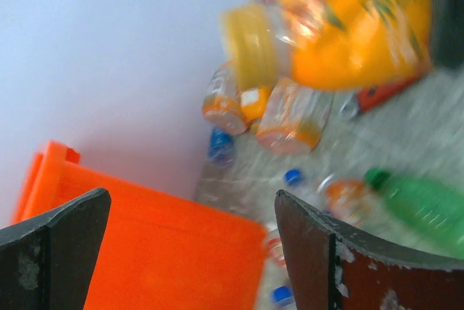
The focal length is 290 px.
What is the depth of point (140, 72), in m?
0.647
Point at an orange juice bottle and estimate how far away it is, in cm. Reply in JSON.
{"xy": [297, 109], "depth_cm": 47.6}
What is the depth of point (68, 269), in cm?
10.5
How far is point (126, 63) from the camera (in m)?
0.628
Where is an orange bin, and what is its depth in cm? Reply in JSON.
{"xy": [183, 255], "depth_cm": 40.4}
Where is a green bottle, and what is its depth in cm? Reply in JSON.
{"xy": [434, 209], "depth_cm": 28.1}
